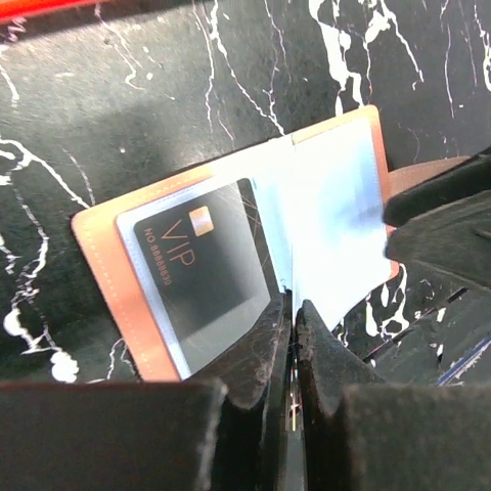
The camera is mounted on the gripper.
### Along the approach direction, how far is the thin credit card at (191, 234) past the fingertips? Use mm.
43

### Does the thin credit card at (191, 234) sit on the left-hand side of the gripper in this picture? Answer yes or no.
Yes.

